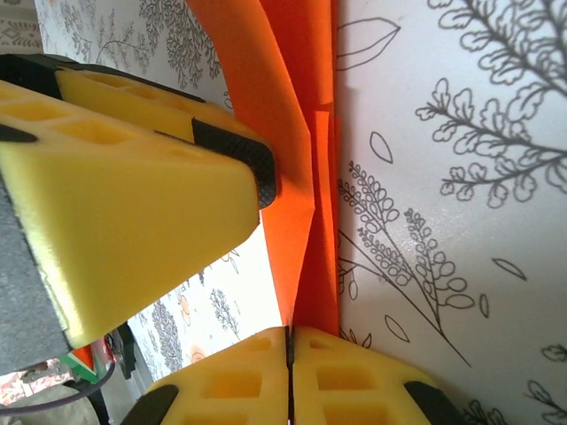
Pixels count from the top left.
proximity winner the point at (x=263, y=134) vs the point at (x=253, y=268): The point at (x=263, y=134)
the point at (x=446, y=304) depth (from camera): 6.1 centimeters
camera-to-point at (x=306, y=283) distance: 8.6 centimeters
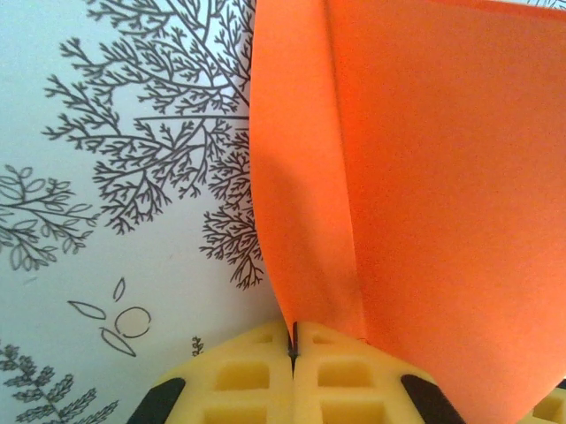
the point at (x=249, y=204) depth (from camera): 8.3 centimeters
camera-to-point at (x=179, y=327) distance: 8.0 centimeters
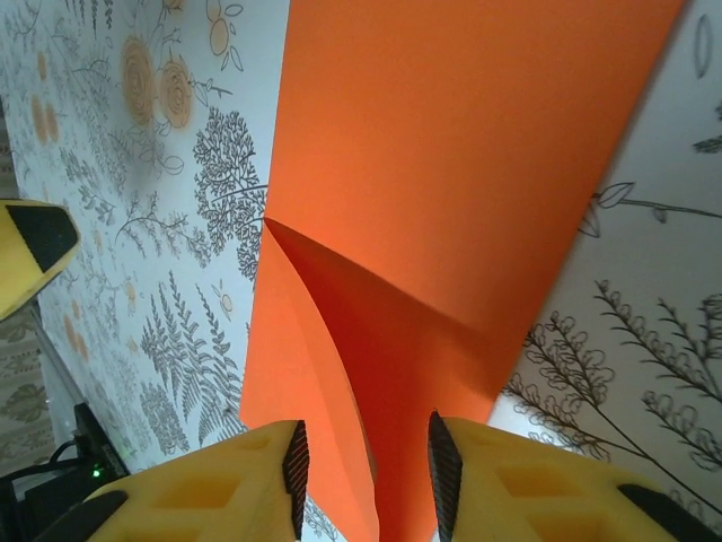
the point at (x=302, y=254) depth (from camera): 14.4 centimeters
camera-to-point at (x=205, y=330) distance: 21.0 centimeters
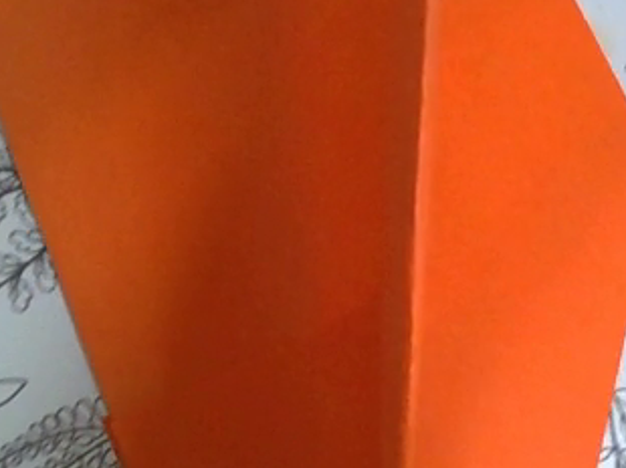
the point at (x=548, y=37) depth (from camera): 13.5 centimeters
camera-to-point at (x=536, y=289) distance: 12.2 centimeters
